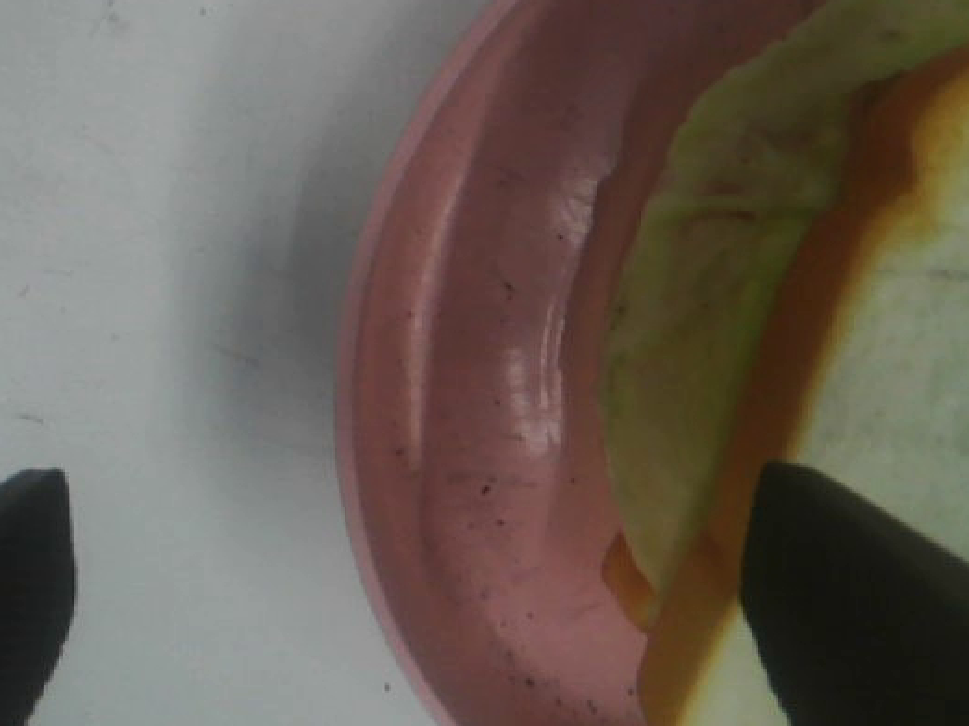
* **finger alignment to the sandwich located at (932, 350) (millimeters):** right by 81 / up by 12
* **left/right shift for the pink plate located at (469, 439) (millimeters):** right by 13
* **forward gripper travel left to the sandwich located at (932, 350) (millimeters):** 29
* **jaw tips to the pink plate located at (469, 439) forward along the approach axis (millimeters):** 69
